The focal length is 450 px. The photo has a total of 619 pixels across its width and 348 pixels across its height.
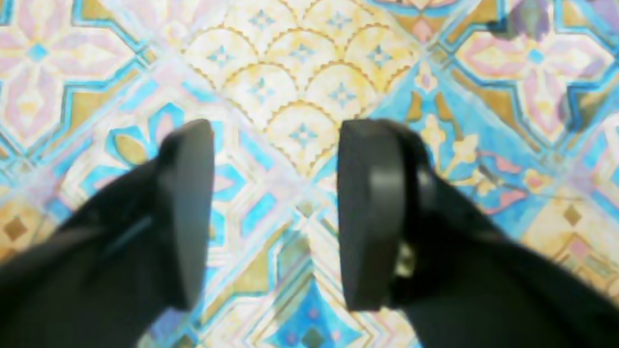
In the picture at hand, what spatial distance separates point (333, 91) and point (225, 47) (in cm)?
5.6

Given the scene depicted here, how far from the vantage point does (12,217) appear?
0.179 m

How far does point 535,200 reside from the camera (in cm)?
21.2

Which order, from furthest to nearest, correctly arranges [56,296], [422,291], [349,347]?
[349,347] > [422,291] > [56,296]

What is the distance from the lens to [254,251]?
7.46 inches

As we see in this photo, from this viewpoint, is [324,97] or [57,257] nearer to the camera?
[57,257]

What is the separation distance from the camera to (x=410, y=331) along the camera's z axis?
188 millimetres

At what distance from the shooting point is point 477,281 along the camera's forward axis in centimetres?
7.4

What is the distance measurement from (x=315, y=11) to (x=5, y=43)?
148 millimetres

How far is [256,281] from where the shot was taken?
18.6 cm

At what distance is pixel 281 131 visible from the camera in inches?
8.08

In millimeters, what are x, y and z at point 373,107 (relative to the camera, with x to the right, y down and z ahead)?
(30, -32, 215)

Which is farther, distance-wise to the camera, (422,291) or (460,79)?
(460,79)

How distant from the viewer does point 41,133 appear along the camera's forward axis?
7.51 inches

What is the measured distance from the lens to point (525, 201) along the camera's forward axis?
0.211 m

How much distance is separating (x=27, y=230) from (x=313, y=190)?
121mm

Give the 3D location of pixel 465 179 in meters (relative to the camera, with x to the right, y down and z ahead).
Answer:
(0.072, 0.002, 0.211)

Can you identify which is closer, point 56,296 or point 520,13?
point 56,296

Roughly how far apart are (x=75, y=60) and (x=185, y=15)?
5.6 cm

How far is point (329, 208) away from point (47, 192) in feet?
0.396

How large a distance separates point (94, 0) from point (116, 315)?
187 millimetres

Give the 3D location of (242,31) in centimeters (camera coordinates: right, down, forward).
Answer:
(-3.3, -7.0, 21.7)

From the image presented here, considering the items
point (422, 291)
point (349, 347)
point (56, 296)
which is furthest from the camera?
point (349, 347)
